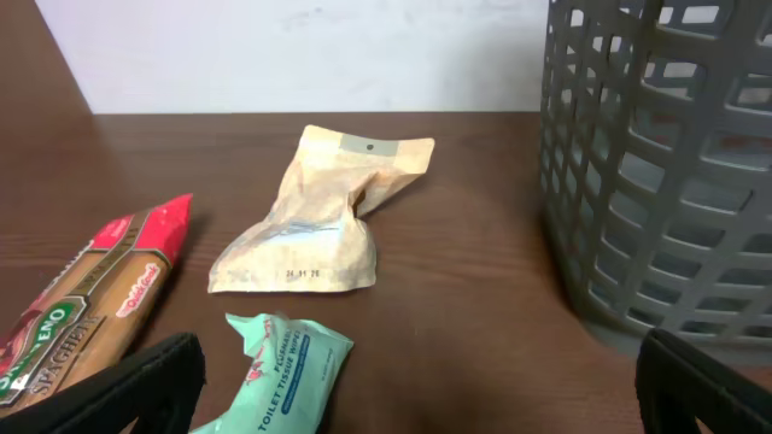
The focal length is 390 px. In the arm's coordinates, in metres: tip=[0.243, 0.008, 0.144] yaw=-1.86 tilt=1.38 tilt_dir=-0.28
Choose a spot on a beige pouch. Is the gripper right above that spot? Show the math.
Beige pouch: at (320, 217)
Going straight down, the gripper lands: below the picture
Gap right in the picture ~ -0.064 m
Gap up in the picture ~ 0.214 m
Picture right, in the arm's axes = (cos(yaw), sin(yaw)) = (cos(-1.86), sin(-1.86)) = (-0.285, -0.958)
Picture up, in the arm's axes = (-sin(yaw), cos(yaw)) = (0.958, -0.285)
Move = gap right * picture right + gap up * picture up = -0.064 * (-0.285, -0.958) + 0.214 * (0.958, -0.285) = (0.223, 0.000) m
Target = tip + move = (0.243, 0.008) + (0.223, 0.000) = (0.466, 0.008) m
Distance to move = sqrt(0.223**2 + 0.000**2) = 0.223 m
Lined up (within 0.02 m)? 0.223 >= 0.02, so no
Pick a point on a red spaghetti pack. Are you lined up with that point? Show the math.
Red spaghetti pack: at (85, 303)
Going straight down, the gripper lands: below the picture
Gap right in the picture ~ -0.215 m
Gap up in the picture ~ 0.123 m
Picture right, in the arm's axes = (cos(yaw), sin(yaw)) = (cos(-1.86), sin(-1.86)) = (-0.285, -0.958)
Picture up, in the arm's axes = (-sin(yaw), cos(yaw)) = (0.958, -0.285)
Move = gap right * picture right + gap up * picture up = -0.215 * (-0.285, -0.958) + 0.123 * (0.958, -0.285) = (0.179, 0.171) m
Target = tip + move = (0.243, 0.008) + (0.179, 0.171) = (0.422, 0.179) m
Distance to move = sqrt(0.179**2 + 0.171**2) = 0.248 m
Lined up (within 0.02 m)? 0.248 >= 0.02, so no
